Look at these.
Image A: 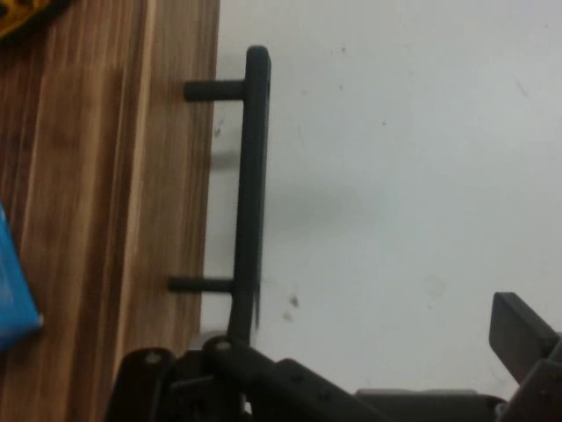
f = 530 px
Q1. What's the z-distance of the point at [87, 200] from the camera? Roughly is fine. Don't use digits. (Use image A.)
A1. two hundred sixty-eight millimetres

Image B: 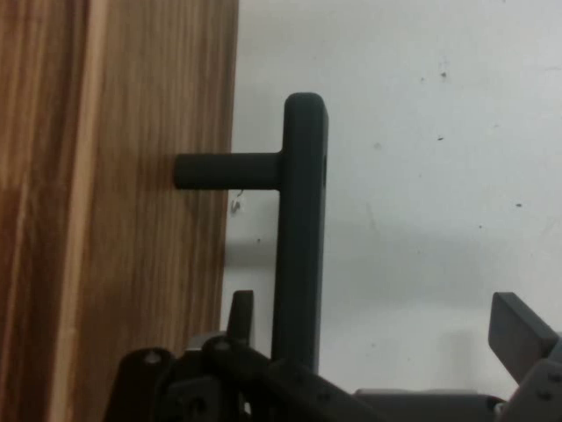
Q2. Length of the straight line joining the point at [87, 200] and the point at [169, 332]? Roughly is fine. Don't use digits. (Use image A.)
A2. ninety-three millimetres

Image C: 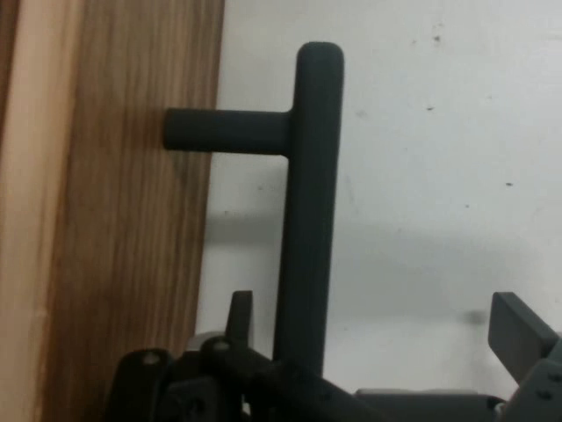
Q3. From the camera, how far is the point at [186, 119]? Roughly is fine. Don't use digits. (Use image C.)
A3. one hundred sixty-five millimetres

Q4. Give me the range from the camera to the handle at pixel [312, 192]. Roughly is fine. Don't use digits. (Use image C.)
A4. one hundred forty-four millimetres

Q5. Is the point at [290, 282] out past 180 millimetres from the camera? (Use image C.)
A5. no

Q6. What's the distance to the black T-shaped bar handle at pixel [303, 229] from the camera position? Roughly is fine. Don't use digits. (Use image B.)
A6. one hundred seventy-six millimetres

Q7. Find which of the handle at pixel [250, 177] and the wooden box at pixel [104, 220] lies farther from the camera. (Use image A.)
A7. the handle

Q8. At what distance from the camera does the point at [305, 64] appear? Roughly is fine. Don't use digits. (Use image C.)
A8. one hundred forty-eight millimetres

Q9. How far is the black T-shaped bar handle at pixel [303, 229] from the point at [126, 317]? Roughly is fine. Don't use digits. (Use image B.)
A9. sixty-two millimetres

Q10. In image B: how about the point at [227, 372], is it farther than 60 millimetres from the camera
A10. yes

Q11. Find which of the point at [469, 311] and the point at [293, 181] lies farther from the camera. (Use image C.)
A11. the point at [469, 311]

